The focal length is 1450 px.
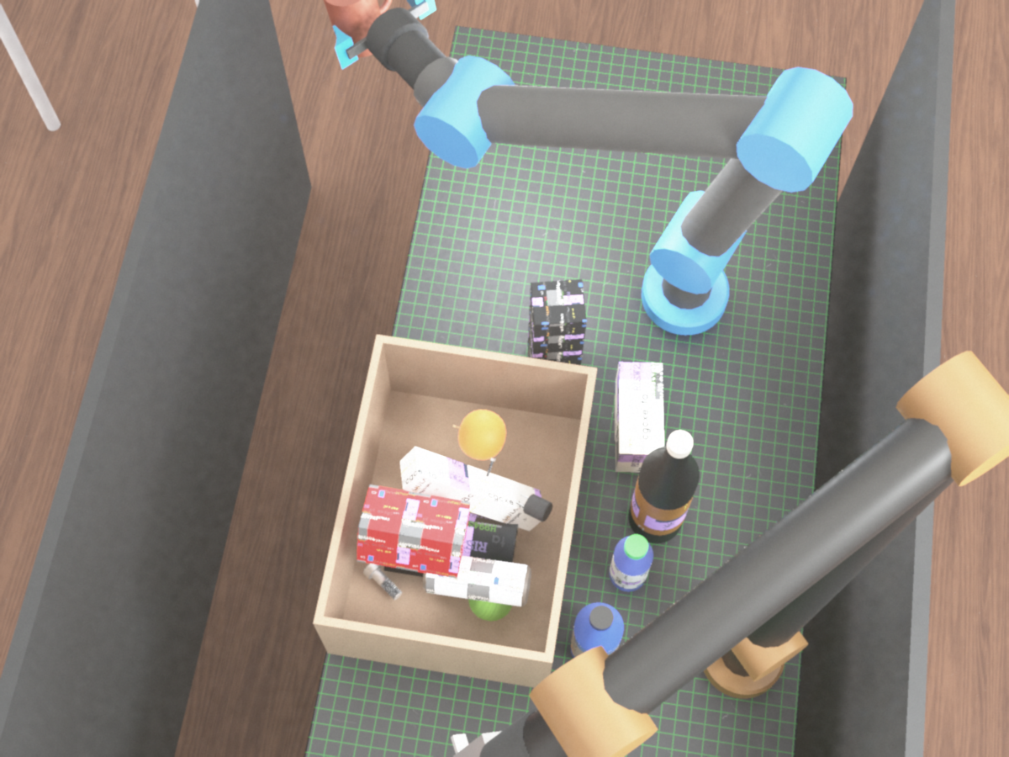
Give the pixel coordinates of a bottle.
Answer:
(631,563)

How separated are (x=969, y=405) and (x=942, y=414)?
0.076 ft

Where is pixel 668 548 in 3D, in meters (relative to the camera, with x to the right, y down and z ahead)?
(0.227, 0.237, 2.014)

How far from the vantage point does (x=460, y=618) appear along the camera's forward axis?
1.97 m

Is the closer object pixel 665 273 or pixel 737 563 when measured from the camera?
pixel 737 563

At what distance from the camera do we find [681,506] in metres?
1.88

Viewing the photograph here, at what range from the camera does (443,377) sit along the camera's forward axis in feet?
6.64

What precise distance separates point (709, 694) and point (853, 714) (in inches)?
7.46

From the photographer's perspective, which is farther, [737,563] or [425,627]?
[425,627]

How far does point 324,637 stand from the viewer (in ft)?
6.11

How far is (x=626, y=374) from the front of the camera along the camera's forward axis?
2.03 meters

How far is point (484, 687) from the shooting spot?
193.8 cm

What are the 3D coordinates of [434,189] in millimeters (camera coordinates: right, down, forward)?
(-108, -291, 2237)

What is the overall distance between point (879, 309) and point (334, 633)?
931mm

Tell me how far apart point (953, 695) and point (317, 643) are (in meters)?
1.13

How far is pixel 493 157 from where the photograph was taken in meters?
2.26

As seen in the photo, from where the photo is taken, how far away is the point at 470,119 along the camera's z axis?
1.81 meters

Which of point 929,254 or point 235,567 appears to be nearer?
point 929,254
